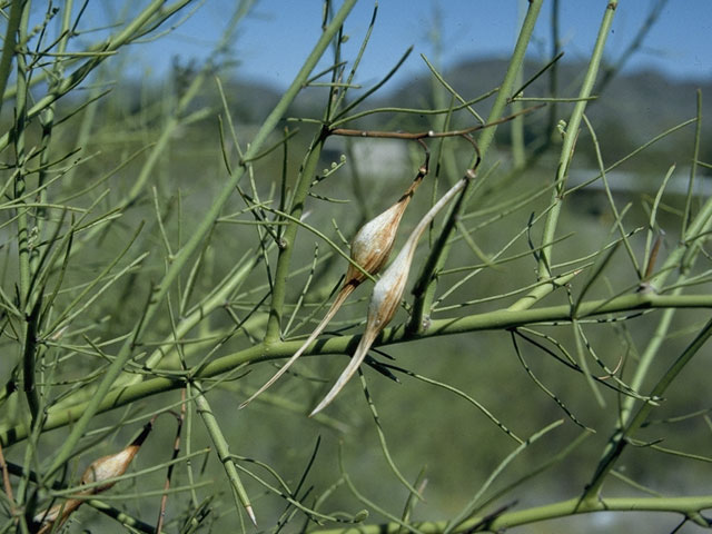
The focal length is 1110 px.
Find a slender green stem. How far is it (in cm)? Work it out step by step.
Position in the image: (289, 239)
Endpoints: (267, 342), (320, 130)
Apparent span = sqrt((320 - 267)**2 + (342 - 130)**2) = 219 px
Real span ~ 4.4 cm
Distance = focal length * real span / apparent span = 1110 * 4.4 / 219 = 22.3 cm
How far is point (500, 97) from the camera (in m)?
0.208
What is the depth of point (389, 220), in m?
0.216
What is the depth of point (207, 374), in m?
0.231
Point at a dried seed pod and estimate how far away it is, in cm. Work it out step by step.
Position in the image: (366, 258)
Endpoints: (241, 407), (428, 154)
Apparent span = sqrt((428 - 241)**2 + (407 - 154)**2) = 315 px
Real span ~ 6.1 cm
Distance = focal length * real span / apparent span = 1110 * 6.1 / 315 = 21.5 cm
